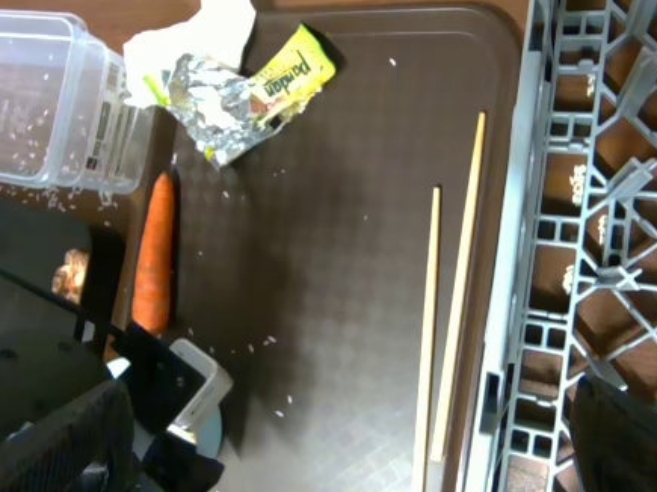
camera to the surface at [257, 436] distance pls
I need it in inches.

15.4 in.

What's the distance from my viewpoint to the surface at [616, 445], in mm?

73 mm.

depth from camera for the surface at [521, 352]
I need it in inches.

11.9 in.

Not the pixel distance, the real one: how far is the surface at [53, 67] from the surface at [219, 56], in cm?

21.7 cm.

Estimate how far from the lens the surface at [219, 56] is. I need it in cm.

40.6 cm.

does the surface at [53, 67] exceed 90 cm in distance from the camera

No.

